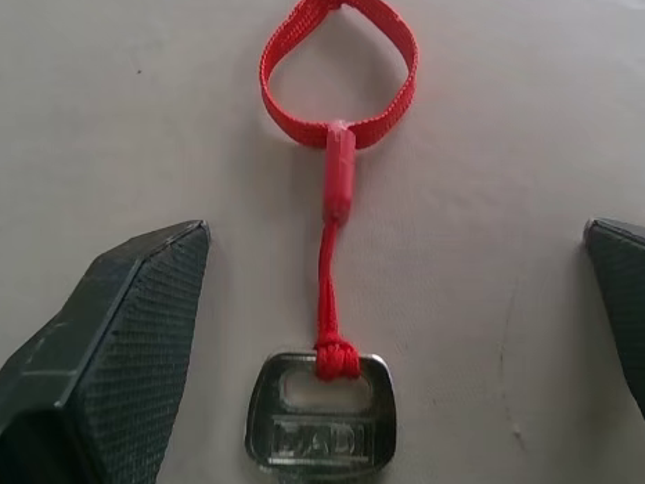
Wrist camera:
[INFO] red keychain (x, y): [338, 64]
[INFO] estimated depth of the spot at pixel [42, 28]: 4.9 inches
